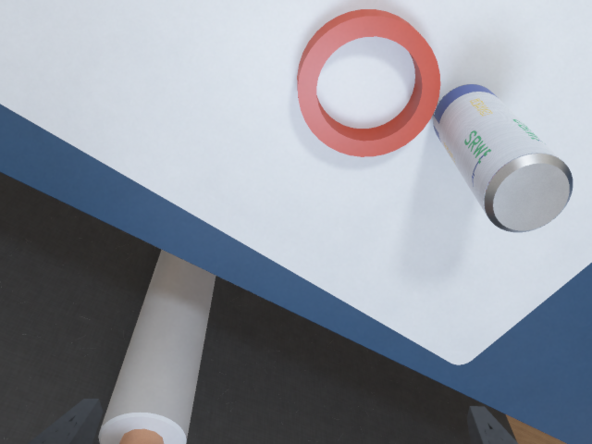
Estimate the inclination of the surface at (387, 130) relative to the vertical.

~1°.

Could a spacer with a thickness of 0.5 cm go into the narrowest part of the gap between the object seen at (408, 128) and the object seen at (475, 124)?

Yes.

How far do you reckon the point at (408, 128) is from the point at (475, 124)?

~6.2 cm.

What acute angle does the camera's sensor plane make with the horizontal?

~32°.

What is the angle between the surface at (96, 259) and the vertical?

~0°.

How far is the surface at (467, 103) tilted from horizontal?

~90°.

